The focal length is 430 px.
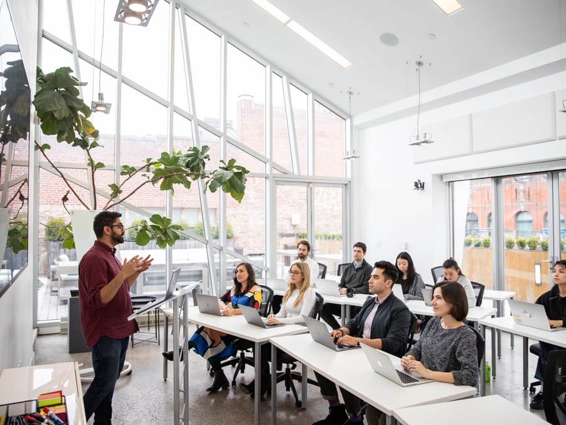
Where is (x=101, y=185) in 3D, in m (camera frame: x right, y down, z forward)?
(-2.92, -0.43, 6.91)

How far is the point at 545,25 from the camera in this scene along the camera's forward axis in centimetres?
508

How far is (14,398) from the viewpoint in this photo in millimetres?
1988

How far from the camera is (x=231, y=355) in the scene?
4.38 metres

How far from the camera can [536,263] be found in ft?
20.3

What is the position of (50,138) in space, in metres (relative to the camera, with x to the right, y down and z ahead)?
(-3.58, -1.13, 6.62)

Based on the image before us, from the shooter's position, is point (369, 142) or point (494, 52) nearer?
point (494, 52)

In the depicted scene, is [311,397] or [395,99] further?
[395,99]

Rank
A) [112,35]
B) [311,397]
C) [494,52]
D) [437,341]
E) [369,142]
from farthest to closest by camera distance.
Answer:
[369,142] → [112,35] → [494,52] → [311,397] → [437,341]

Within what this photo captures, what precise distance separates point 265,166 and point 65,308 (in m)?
4.20

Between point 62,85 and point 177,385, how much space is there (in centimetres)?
254

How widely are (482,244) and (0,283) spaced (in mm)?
6746

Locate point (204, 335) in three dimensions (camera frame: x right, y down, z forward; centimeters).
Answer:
(-79, 124, 435)

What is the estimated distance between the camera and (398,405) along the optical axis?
2.21m

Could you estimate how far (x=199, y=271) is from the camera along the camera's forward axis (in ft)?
25.0

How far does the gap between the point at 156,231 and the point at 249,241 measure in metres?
3.27

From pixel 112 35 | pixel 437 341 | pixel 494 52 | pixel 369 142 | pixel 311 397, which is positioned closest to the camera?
pixel 437 341

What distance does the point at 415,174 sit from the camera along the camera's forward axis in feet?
25.2

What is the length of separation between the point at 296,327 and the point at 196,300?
1446mm

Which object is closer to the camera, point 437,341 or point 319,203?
point 437,341

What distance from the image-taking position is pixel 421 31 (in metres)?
5.75

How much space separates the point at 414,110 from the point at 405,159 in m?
0.88

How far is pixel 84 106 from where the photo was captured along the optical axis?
12.3 ft
